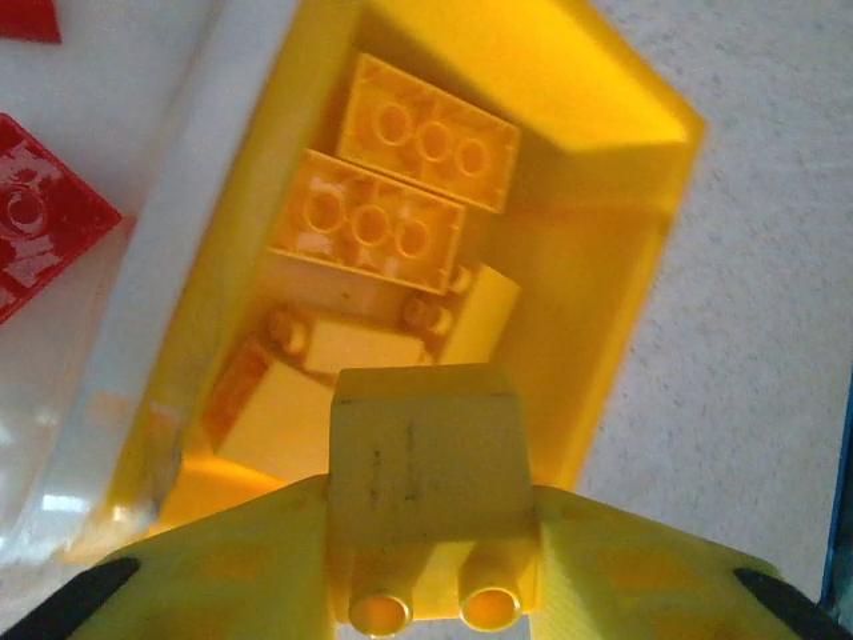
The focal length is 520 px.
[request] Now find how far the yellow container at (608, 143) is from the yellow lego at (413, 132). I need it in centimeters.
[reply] 6.1 cm.
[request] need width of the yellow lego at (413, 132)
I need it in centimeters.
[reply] 2.9 cm.
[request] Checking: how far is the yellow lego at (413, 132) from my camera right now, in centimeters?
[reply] 16.5 cm.
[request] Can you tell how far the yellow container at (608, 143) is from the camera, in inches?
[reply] 6.4 in.
